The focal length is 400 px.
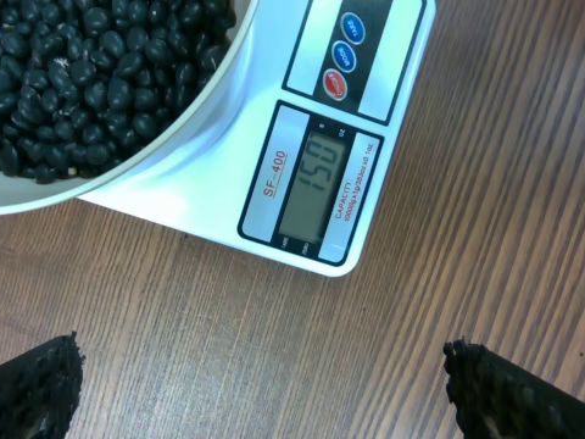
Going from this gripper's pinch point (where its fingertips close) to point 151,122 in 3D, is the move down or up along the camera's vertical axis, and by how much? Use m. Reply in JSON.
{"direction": "up", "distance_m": 0.072}

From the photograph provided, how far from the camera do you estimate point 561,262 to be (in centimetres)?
21.4

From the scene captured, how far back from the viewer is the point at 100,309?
0.679ft

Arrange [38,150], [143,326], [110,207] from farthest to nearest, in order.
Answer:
[143,326] > [110,207] > [38,150]

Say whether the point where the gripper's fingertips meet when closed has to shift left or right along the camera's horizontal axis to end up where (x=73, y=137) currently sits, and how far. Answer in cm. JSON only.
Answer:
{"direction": "left", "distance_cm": 8.1}

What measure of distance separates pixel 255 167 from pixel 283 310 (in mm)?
77

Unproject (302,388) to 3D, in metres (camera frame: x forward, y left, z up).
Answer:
(0.211, -0.005, -0.090)

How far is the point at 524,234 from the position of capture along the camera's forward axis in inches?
8.41

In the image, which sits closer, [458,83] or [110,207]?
[110,207]

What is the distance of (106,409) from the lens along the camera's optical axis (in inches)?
8.16

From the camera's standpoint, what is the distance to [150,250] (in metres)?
0.207

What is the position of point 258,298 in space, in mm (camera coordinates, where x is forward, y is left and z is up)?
(210, 18, -42)

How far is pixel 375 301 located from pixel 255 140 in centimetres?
10.5

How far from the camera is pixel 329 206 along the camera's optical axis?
19.3 centimetres

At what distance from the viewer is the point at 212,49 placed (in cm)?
15.5

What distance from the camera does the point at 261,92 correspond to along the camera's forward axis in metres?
0.186

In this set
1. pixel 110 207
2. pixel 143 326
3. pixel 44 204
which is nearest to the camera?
pixel 44 204

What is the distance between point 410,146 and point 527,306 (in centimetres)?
10.5

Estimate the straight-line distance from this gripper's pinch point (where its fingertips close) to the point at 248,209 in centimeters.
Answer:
10.1

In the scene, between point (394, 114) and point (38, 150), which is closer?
point (38, 150)

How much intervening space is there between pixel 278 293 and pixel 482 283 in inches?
4.25

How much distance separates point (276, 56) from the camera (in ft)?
0.612

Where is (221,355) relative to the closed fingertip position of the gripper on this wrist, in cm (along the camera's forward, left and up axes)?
(11.4, 3.3, -3.8)

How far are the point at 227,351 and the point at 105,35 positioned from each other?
158 millimetres

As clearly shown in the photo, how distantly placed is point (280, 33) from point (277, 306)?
13.6 centimetres

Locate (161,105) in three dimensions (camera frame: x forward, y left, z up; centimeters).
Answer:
(15.3, 5.1, 4.5)

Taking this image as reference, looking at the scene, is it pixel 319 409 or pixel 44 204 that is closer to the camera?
pixel 44 204
